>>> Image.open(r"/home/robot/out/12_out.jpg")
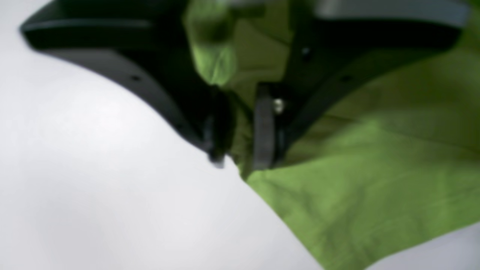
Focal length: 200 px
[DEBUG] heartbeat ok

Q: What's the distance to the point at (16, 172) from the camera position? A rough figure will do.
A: 112 millimetres
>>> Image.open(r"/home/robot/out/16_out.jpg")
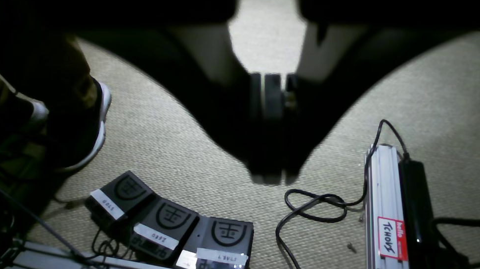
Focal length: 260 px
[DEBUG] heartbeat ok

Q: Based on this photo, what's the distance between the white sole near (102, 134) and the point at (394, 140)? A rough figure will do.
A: 778 millimetres
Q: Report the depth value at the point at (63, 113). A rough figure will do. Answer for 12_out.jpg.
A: 111 millimetres
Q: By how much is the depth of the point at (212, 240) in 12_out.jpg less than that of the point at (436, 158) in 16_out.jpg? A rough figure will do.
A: 534 millimetres
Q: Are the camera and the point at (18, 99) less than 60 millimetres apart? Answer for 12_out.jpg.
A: No
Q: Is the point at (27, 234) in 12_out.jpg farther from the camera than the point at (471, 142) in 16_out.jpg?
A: No
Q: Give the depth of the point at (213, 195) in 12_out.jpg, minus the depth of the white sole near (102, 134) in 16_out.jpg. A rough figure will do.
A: -618 millimetres
